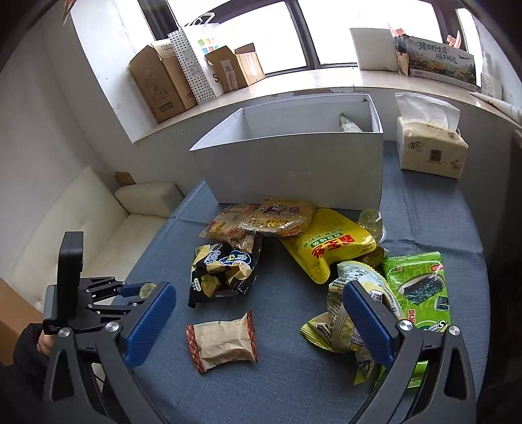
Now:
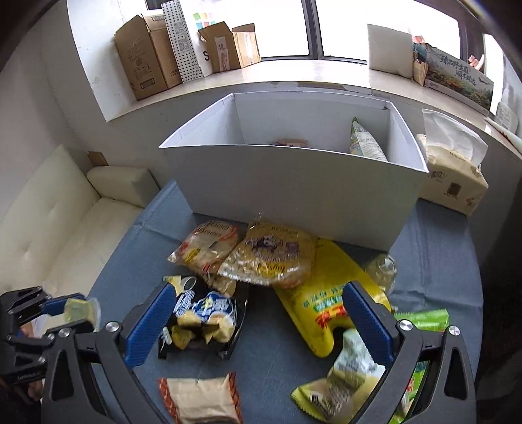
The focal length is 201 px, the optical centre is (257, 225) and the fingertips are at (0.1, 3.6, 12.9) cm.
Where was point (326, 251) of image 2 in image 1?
[323, 213]
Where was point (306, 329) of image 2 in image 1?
[306, 264]
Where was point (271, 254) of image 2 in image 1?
[277, 214]
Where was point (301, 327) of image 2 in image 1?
[303, 264]
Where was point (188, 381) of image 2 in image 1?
[212, 323]
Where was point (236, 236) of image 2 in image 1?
[252, 210]
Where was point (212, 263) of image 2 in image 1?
[234, 229]
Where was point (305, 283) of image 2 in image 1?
[305, 233]
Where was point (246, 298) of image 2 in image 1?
[259, 248]
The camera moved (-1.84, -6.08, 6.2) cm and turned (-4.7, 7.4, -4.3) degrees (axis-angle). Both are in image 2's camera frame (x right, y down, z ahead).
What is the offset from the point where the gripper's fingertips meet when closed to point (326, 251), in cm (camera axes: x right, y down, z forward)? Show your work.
Same point in image 1: (323, 213)
Lens distortion: small
Without the rotation = (323, 213) rotated by (4.7, -7.4, 4.3) degrees = (297, 201)
Shift in y = 201 - 251 = -50 px
Pixels from centre = 201 - 225 = -24 px
Depth = (focal length · move down - pixels from centre · move ahead) / shift = (201 · (-6.08) - (-24) · 6.2) / (-50) = (-1222.08 - (-148.8)) / (-50) = -1073.28 / (-50) = 21.5 cm
Right of the camera ≈ 7.7 cm
Down from the camera ≈ 2.9 cm
Offset = (right, down, depth) - fingertips = (7.7, 2.9, 21.5) - (0.1, 3.6, 12.9) = (7.6, -0.7, 8.6) cm
Between the fingers? no
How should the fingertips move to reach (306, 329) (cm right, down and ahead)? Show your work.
Same point in image 1: (306, 264)
Lens distortion: too large to triangulate
Depth ≈ 14.7 cm
Right of the camera ≈ 4.1 cm
Down from the camera ≈ 8.6 cm
Offset = (right, down, depth) - fingertips = (4.1, 8.6, 14.7) - (0.1, 3.6, 12.9) = (4.0, 5.0, 1.8) cm
Between the fingers? no
